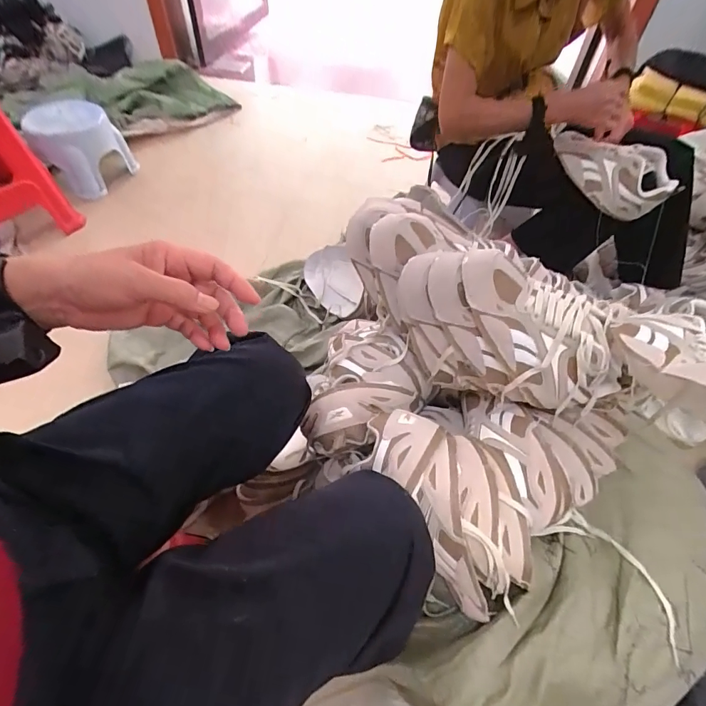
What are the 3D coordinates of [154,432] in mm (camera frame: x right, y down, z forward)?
(-187, 76, 387)

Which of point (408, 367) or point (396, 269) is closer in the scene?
point (396, 269)

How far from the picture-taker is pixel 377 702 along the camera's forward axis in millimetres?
532

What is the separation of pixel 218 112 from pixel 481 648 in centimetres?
153.8

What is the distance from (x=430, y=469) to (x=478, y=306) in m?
0.202

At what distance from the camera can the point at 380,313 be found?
0.628 m

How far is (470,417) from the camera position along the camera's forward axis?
23.44 inches

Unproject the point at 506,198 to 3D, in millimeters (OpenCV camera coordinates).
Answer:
(372, -375, 1018)

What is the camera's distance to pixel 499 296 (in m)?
0.499

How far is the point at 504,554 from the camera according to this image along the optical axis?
0.432m

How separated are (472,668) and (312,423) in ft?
1.054

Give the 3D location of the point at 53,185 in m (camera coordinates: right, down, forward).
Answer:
(-0.751, -0.420, 1.038)

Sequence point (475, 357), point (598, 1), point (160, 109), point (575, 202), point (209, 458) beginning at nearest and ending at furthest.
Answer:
point (209, 458)
point (475, 357)
point (575, 202)
point (598, 1)
point (160, 109)

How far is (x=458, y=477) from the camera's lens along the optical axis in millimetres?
446

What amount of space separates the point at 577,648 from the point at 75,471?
0.537 metres

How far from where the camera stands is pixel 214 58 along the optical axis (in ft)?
4.809

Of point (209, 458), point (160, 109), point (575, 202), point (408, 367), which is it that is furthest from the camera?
point (160, 109)

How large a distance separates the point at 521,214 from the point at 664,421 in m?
0.550

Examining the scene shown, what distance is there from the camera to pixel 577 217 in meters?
0.979

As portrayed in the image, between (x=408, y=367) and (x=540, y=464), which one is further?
(x=408, y=367)

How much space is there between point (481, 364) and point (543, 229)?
67.6 cm

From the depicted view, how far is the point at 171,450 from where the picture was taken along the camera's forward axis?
388mm
